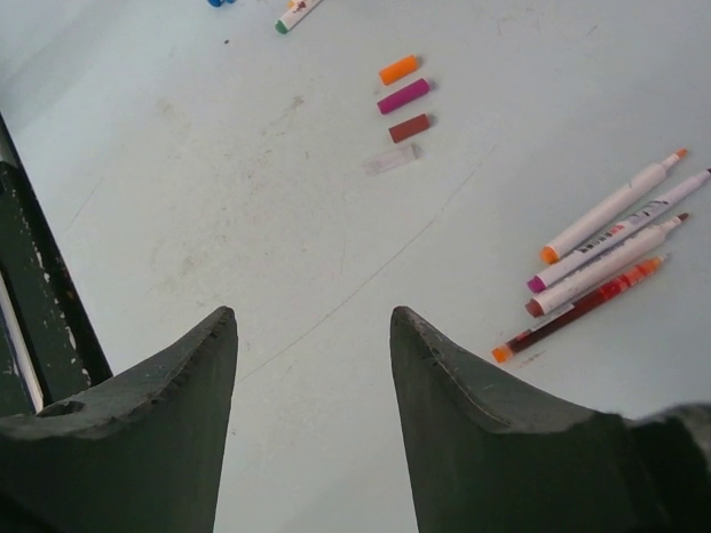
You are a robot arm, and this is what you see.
The distance from the fingertips to the magenta cap at (419,87) is 29.6 centimetres.
The distance separating the pen at (652,175) from the fingertips is 27.9 centimetres.
